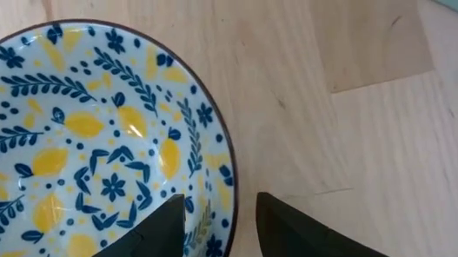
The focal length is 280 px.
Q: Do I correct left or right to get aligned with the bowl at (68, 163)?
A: Left, that's it.
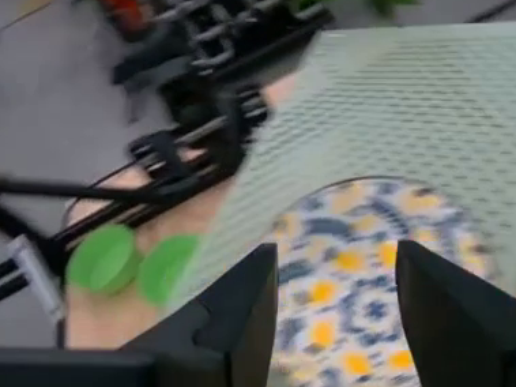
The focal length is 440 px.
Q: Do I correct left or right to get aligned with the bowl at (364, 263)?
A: Right, that's it.
